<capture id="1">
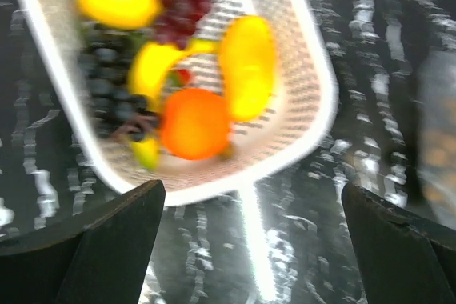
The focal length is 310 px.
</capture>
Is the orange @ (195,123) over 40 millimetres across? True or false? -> True.
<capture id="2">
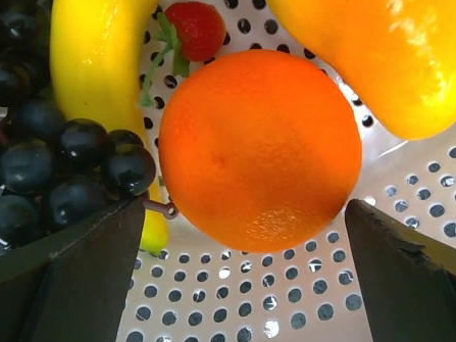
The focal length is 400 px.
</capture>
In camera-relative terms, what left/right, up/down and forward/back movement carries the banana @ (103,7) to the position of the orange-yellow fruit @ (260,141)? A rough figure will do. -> 55 millimetres right / 48 millimetres down / 8 millimetres back.
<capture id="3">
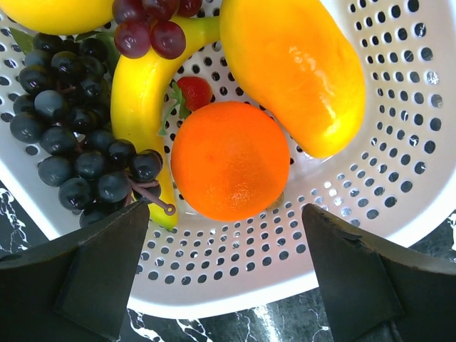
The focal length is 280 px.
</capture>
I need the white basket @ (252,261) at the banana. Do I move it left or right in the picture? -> Left.
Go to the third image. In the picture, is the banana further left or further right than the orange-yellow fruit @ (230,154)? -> Left.
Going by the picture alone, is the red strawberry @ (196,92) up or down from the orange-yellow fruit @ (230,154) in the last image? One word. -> Up.
